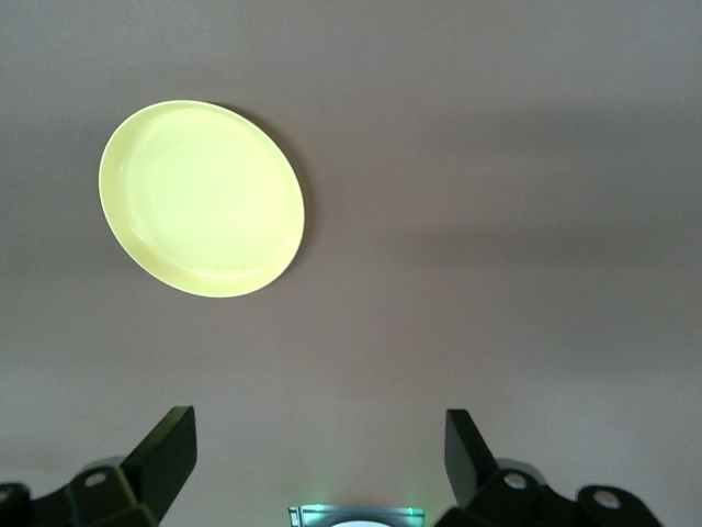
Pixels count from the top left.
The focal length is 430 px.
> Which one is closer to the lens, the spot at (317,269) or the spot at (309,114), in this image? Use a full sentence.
Of the spot at (317,269) and the spot at (309,114), the lower depth value goes to the spot at (309,114).
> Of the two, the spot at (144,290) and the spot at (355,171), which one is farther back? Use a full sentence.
Comparing the spot at (355,171) and the spot at (144,290), the more distant object is the spot at (144,290).
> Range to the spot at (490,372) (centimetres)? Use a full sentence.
The spot at (490,372) appears at a camera distance of 47.1 cm.
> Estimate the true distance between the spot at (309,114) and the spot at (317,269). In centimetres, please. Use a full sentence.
The spot at (317,269) lies at a distance from the spot at (309,114) of about 14.7 cm.
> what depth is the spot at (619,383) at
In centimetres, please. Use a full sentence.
From the lens, the spot at (619,383) is about 46.8 cm away.
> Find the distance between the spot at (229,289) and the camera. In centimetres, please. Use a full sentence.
The camera sees the spot at (229,289) at a depth of 42.5 cm.
